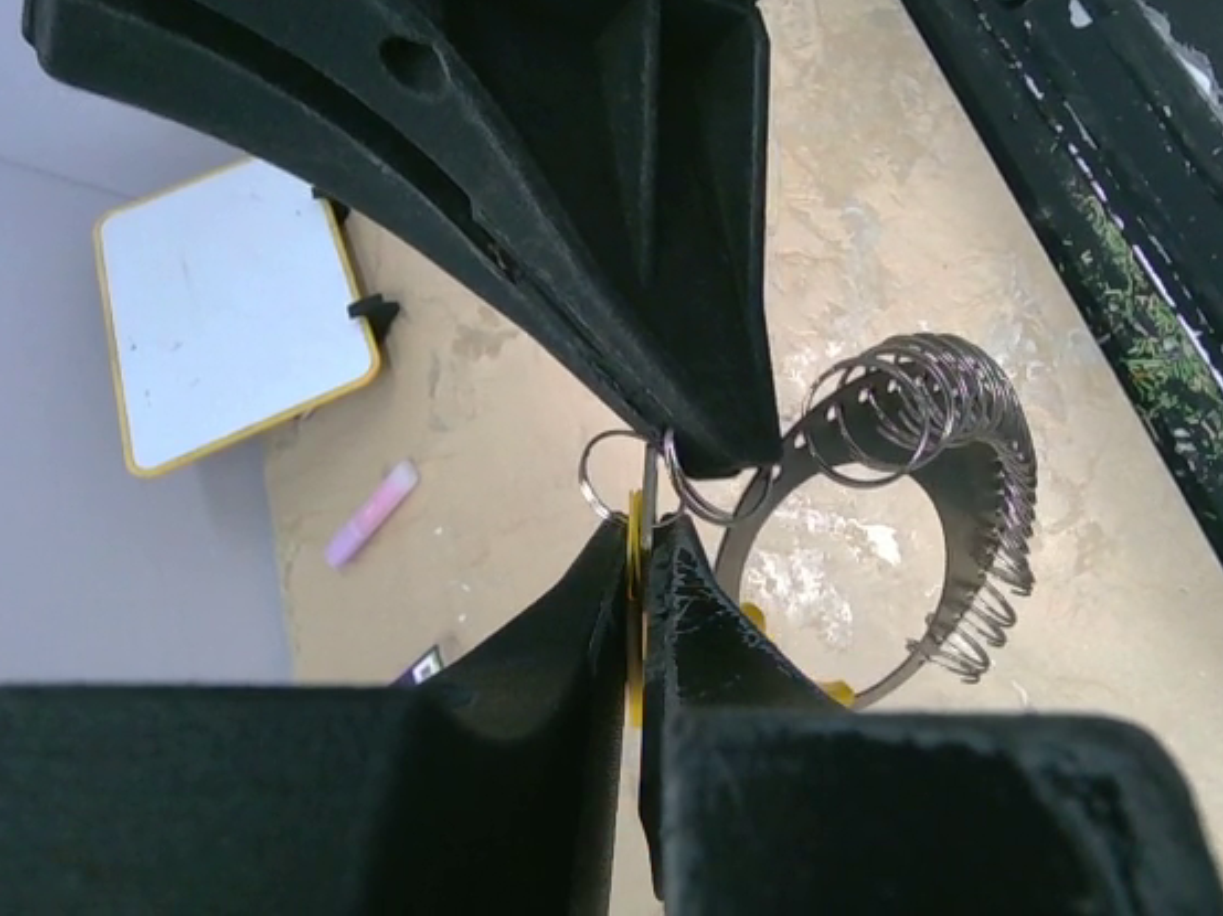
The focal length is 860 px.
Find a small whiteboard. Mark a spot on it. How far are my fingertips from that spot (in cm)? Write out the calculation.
Where the fingertips would meet: at (650, 538), depth ≈ 14.8 cm
Small whiteboard: at (228, 285), depth ≈ 74.5 cm
Ahead = object depth - fingertip depth = 74.5 - 14.8 = 59.7 cm
Right of the fingertips ≈ -40.2 cm
Down from the fingertips ≈ -11.9 cm
Straight-line distance = √(ahead² + right² + down²) = √(59.7² + (-40.2)² + (-11.9)²) = 73.0 cm
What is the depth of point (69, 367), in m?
0.74
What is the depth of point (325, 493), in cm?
76.1
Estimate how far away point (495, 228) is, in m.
0.13
